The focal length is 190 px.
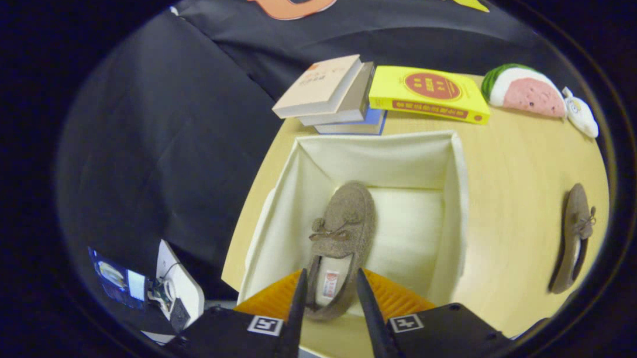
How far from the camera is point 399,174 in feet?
0.779

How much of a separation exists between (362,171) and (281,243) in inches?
6.07

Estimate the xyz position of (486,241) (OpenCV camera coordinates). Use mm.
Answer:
(250, 105, 180)

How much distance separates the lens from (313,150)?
0.813 ft

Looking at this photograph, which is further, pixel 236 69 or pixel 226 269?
pixel 236 69

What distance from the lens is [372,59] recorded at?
1.755ft

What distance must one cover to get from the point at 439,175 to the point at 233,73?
894 mm

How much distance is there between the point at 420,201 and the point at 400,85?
296 millimetres

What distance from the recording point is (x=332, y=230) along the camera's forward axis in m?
0.255

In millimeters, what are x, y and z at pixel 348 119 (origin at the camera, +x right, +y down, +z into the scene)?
(62, -146, 378)

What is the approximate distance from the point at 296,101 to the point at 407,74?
286mm

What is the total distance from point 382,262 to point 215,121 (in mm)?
828

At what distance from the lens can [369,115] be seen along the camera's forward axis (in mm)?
376

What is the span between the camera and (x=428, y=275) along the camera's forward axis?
0.643 feet

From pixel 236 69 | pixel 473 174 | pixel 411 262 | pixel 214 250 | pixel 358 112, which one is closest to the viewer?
pixel 411 262

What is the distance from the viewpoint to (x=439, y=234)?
0.222m

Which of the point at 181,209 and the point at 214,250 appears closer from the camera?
the point at 181,209

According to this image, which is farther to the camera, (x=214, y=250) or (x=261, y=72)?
(x=214, y=250)

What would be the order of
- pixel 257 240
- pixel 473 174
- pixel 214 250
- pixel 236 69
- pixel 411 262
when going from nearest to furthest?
1. pixel 257 240
2. pixel 411 262
3. pixel 473 174
4. pixel 236 69
5. pixel 214 250

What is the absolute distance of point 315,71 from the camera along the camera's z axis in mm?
459

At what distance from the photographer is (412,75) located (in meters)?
0.354

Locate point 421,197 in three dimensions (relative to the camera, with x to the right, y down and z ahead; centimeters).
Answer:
(16.2, 3.2, 26.5)

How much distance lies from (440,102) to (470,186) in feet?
0.662
